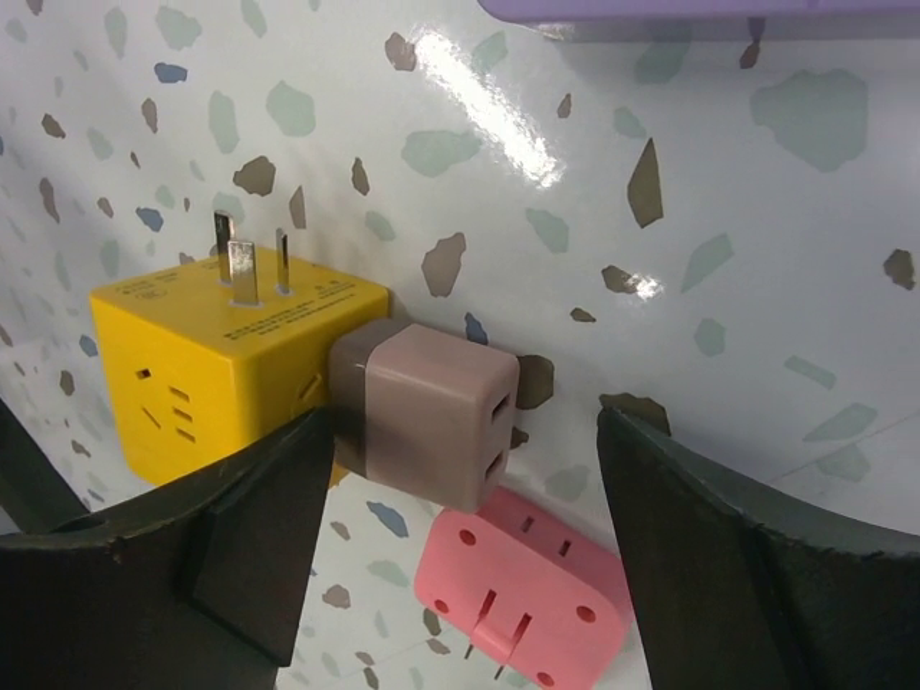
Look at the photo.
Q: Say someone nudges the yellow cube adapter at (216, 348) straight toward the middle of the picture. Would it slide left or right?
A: right
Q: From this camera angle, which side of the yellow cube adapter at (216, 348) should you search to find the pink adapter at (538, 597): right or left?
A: right
